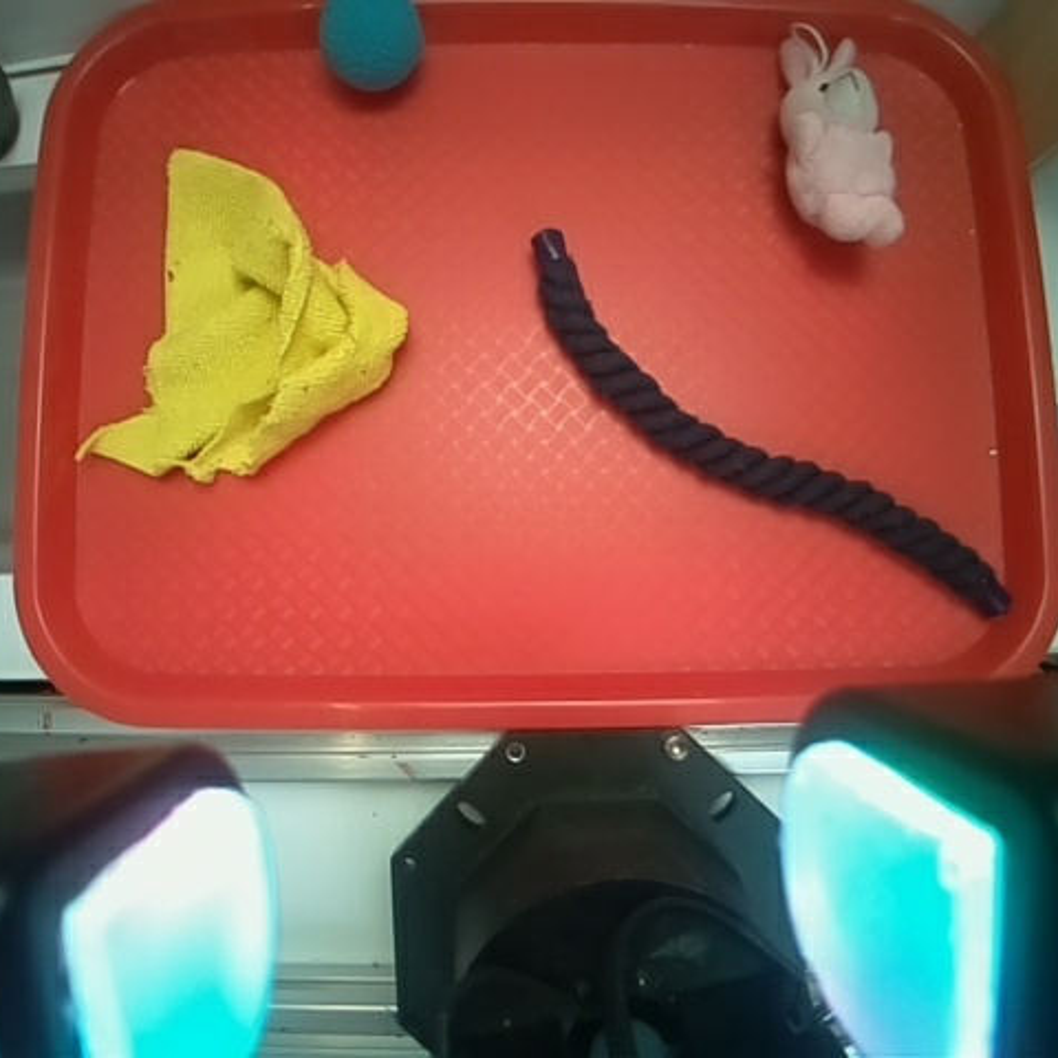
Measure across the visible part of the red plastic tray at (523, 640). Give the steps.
Physical span ≈ 41.4 cm
Edges: (25, 364), (1050, 364)
Span in the image = 1050 - 25 = 1025 px
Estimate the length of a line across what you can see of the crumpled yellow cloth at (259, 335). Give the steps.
Physical span ≈ 10.6 cm
Edges: (215, 479), (297, 216)
Span in the image = √((297 - 215)² + (479 - 216)²) = 275 px
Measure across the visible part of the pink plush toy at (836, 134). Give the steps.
Physical span ≈ 3.9 cm
Edges: (784, 142), (882, 128)
Span in the image = √((882 - 784)² + (142 - 128)²) = 99 px
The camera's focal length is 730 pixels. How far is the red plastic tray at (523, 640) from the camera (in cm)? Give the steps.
Depth = focal length × physical span / span in the image = 730 × 41.4 / 1025 = 29.5 cm
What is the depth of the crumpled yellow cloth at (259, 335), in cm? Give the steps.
Depth = focal length × physical span / span in the image = 730 × 10.6 / 275 = 28.1 cm
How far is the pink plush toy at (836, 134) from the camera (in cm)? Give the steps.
Depth = focal length × physical span / span in the image = 730 × 3.9 / 99 = 28.8 cm
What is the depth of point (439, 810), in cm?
26.8
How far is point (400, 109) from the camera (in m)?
0.30
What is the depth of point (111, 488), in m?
0.29
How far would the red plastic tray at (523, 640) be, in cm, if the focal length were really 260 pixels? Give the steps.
Depth = focal length × physical span / span in the image = 260 × 41.4 / 1025 = 10.5 cm
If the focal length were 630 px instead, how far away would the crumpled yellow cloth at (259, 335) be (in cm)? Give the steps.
Depth = focal length × physical span / span in the image = 630 × 10.6 / 275 = 24.3 cm
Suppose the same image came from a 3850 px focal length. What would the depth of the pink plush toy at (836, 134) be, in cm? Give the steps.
Depth = focal length × physical span / span in the image = 3850 × 3.9 / 99 = 151.7 cm
